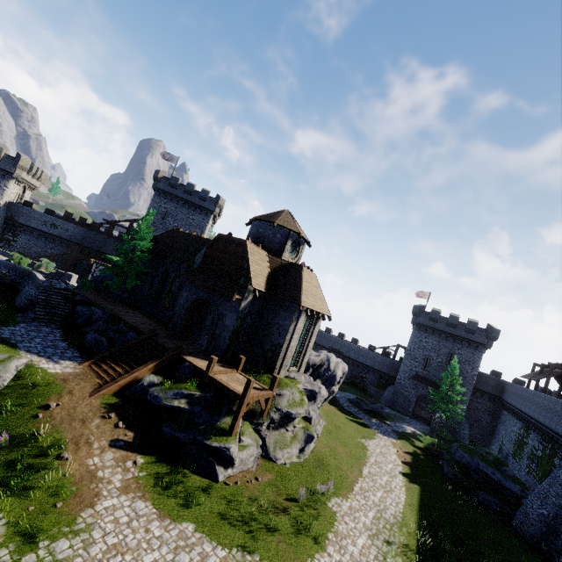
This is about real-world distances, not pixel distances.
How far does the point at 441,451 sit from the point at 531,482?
23.6 ft

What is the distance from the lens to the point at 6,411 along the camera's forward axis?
1244cm

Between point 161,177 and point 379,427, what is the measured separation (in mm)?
47580

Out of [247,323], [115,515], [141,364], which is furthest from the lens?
[247,323]

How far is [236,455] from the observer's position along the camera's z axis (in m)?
14.9

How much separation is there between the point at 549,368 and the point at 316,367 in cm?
2786

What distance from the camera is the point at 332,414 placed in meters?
29.8

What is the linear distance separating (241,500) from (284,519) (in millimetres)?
2170

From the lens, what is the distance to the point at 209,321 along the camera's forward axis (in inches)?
1021

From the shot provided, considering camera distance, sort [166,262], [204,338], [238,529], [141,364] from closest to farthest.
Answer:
[238,529], [141,364], [204,338], [166,262]

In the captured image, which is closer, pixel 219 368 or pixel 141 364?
pixel 141 364

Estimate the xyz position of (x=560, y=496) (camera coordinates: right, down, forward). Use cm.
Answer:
(1980, 1526, 1989)

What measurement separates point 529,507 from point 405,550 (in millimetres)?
13805

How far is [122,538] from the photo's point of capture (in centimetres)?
983

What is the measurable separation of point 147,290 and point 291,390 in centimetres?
1921

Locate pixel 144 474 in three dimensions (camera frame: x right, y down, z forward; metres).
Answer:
(-6.26, 8.88, 12.88)

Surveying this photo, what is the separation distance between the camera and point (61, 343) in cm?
1856

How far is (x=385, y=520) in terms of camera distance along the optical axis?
1622 centimetres

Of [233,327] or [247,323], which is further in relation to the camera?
[247,323]

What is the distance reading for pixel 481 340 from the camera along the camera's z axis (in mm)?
41531

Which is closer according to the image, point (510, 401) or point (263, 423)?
point (263, 423)

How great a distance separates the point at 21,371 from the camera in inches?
559

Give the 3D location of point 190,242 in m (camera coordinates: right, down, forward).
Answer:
(-9.60, -4.08, 29.98)
